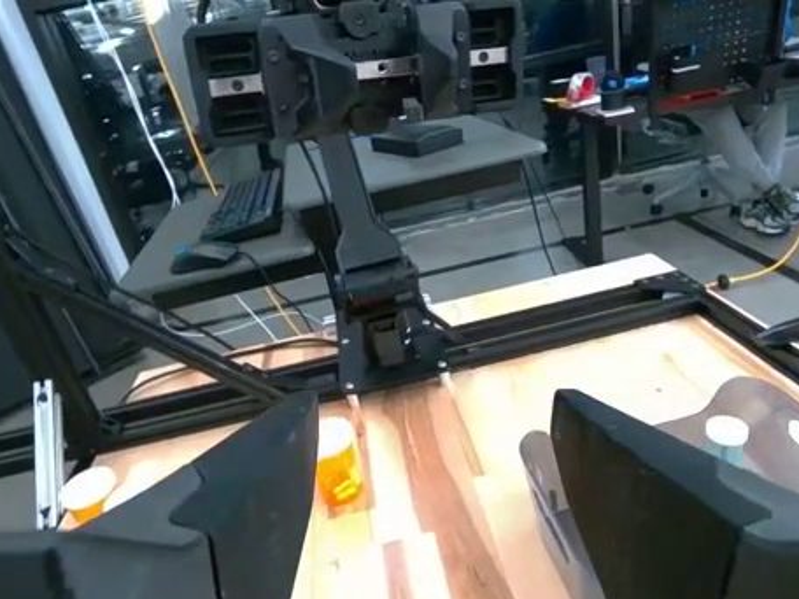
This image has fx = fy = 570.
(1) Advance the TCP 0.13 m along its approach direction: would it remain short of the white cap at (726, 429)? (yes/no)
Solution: Yes
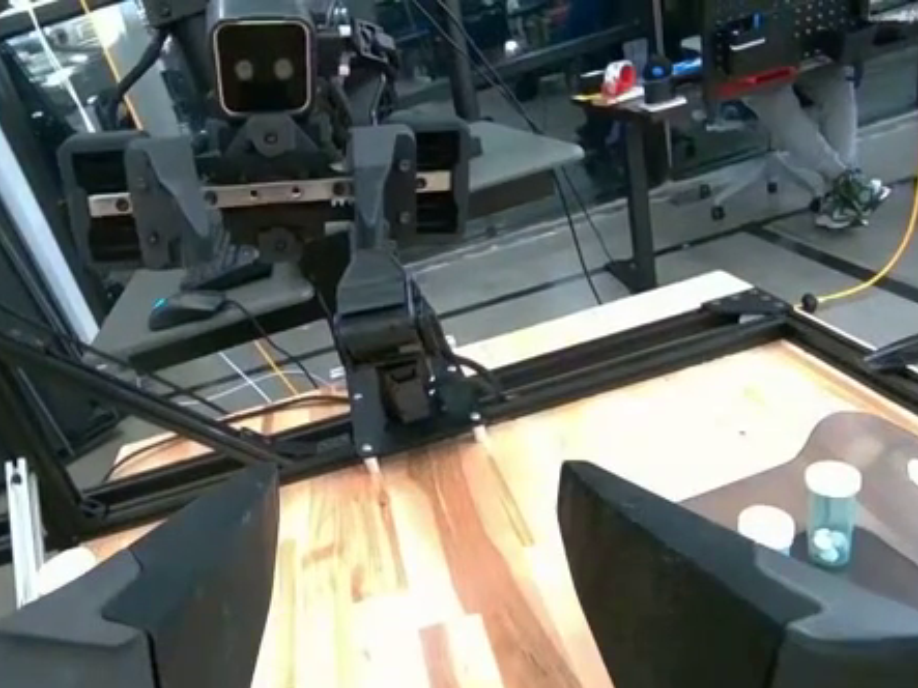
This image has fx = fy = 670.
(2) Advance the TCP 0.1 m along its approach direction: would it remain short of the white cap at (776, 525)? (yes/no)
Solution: Yes
